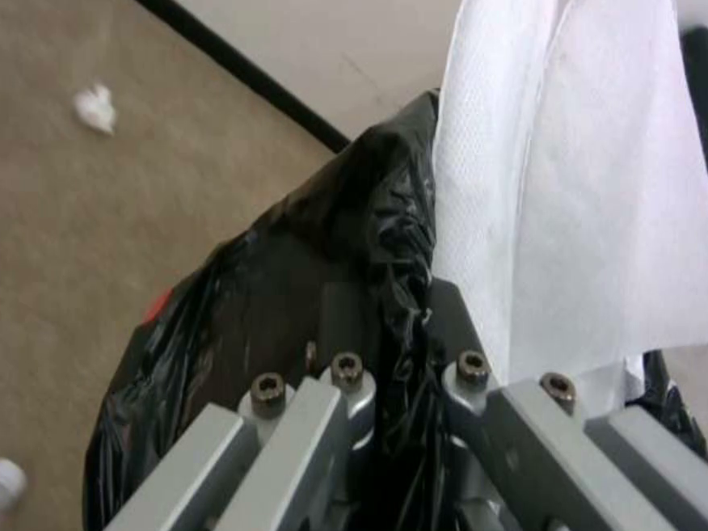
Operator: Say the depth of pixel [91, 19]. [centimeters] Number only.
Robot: 75
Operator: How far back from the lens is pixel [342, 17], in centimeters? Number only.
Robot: 97
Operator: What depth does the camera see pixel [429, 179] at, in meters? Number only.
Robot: 0.12
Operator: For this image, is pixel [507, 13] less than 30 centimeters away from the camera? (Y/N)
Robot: Y
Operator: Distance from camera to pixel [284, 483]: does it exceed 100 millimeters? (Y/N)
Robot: N
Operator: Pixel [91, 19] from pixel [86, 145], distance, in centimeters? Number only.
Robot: 26
